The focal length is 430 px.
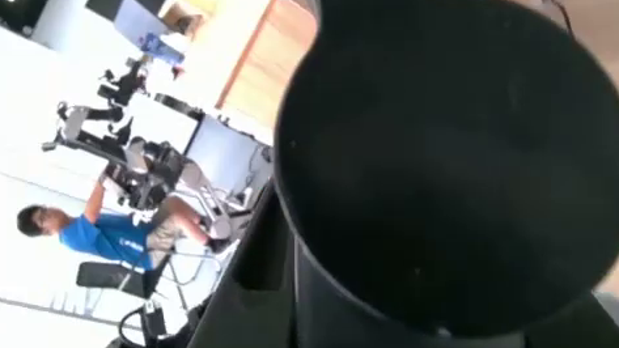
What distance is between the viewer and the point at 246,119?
1167 mm

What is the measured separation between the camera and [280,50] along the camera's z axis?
1.159 meters

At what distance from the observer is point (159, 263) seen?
2815mm

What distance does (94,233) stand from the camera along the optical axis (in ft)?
9.030

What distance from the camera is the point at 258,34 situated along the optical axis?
3.731 ft

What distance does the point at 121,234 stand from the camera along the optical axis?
2771 millimetres

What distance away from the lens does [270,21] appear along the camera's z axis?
1.138 m

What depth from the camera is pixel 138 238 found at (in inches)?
109.56

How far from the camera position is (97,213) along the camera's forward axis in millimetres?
2779
